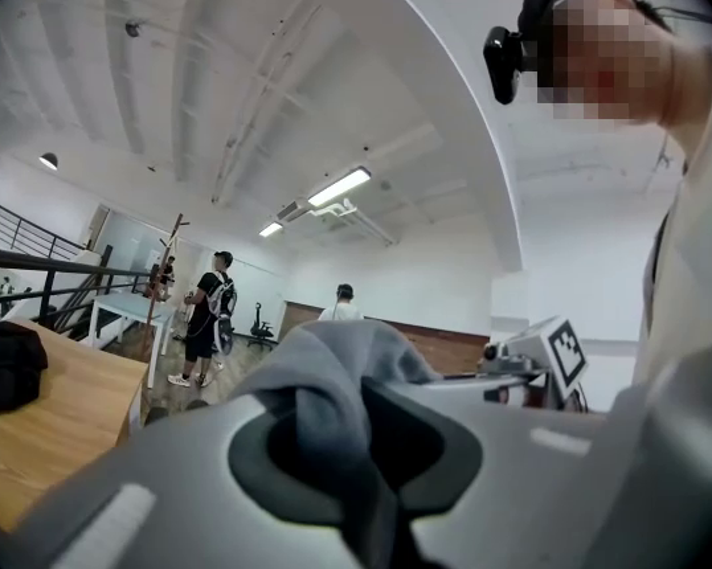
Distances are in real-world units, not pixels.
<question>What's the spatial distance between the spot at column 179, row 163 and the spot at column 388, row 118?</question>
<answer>Around 4.87 meters.</answer>
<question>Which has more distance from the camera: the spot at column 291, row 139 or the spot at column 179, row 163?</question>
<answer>The spot at column 179, row 163 is the farther one.</answer>
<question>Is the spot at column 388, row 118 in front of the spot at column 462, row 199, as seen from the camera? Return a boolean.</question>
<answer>true</answer>
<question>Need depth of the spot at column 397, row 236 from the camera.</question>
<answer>About 3.59 meters.</answer>
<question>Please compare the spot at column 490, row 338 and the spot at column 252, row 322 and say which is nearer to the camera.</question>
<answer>It looks like the spot at column 490, row 338 is nearer.</answer>
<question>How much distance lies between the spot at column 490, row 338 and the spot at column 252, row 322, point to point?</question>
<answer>Best guess: 5.87 meters.</answer>
